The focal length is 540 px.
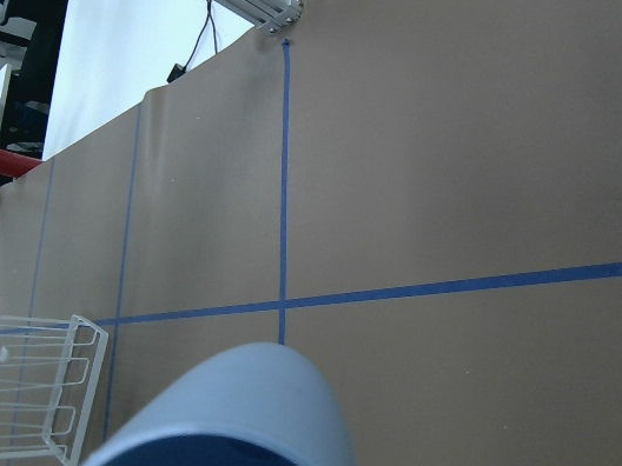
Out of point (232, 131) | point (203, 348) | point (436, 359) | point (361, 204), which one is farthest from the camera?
point (232, 131)

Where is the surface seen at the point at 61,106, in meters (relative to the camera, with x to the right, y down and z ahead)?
(-0.663, -0.337, 1.436)

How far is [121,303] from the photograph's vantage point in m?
0.85

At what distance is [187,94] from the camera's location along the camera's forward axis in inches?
32.85

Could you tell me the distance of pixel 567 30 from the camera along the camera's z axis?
0.45 meters

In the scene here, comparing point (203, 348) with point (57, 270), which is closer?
point (203, 348)

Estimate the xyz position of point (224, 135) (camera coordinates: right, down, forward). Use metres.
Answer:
(-0.120, -0.134, 0.748)

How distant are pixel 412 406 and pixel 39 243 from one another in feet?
3.03

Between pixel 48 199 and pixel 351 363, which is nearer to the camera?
pixel 351 363

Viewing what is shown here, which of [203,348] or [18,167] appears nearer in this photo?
[203,348]

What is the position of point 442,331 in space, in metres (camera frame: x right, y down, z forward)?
(0.113, 0.085, 0.472)

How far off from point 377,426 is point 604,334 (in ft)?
0.70

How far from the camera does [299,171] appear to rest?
632 millimetres

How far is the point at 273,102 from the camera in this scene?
2.257 ft

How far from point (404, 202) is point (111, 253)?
569 mm

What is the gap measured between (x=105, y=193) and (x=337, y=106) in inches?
20.90

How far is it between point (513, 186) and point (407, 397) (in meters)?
0.20

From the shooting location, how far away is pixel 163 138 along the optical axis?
0.86 metres

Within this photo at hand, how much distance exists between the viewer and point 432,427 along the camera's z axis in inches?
18.17

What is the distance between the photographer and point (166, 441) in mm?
173

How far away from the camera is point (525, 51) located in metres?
0.47

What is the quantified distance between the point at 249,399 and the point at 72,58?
1.54 m

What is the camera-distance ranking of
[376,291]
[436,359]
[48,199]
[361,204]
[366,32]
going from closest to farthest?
[436,359], [376,291], [361,204], [366,32], [48,199]
